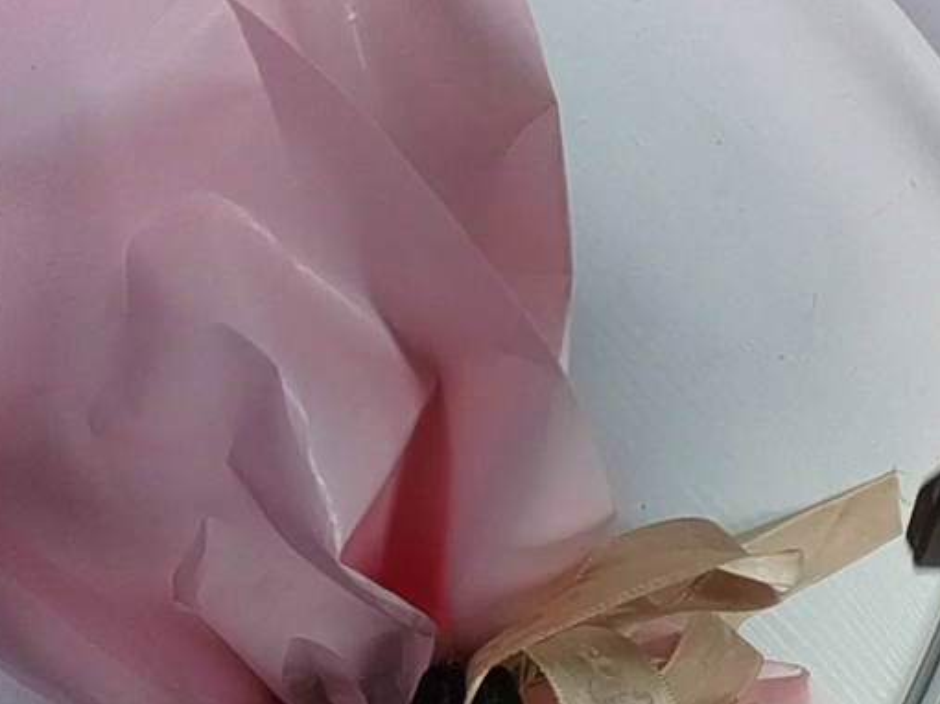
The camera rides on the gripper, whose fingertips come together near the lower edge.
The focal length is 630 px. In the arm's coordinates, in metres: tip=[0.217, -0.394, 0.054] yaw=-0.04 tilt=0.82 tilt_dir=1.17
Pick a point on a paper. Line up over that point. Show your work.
Paper: pixel (176, 400)
Going straight down, the gripper lands at: (396, 646)
Offset right in the image: about -0.049 m
Offset up in the image: about 0.040 m
Image right, in the arm's axes = (cos(yaw), sin(yaw)) = (cos(-0.04), sin(-0.04)) = (0.999, -0.040)
Image up, in the arm's axes = (-sin(yaw), cos(yaw)) = (0.040, 0.999)
Move = offset right * image right + offset up * image up = -0.049 * (0.999, -0.040) + 0.040 * (0.040, 0.999) = (-0.047, 0.042) m
Target = tip + move = (0.217, -0.394) + (-0.047, 0.042) = (0.170, -0.352) m
Distance to move = sqrt((-0.047)^2 + 0.042^2) = 0.063 m
Lined up before moving (within 0.02 m)? 0.063 >= 0.02, so no
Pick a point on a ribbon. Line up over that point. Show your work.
Ribbon: pixel (609, 695)
Going straight down, the gripper lands at: (396, 646)
Offset right in the image: about 0.016 m
Offset up in the image: about 0.000 m
Image right, in the arm's axes = (cos(yaw), sin(yaw)) = (cos(-0.04), sin(-0.04)) = (0.999, -0.040)
Image up, in the arm's axes = (-sin(yaw), cos(yaw)) = (0.040, 0.999)
Move = offset right * image right + offset up * image up = 0.016 * (0.999, -0.040) + 0.000 * (0.040, 0.999) = (0.016, -0.001) m
Target = tip + move = (0.217, -0.394) + (0.016, -0.001) = (0.233, -0.395) m
Distance to move = sqrt(0.016^2 + (-0.001)^2) = 0.016 m
Lined up before moving (within 0.02 m)? 0.016 < 0.02, so yes
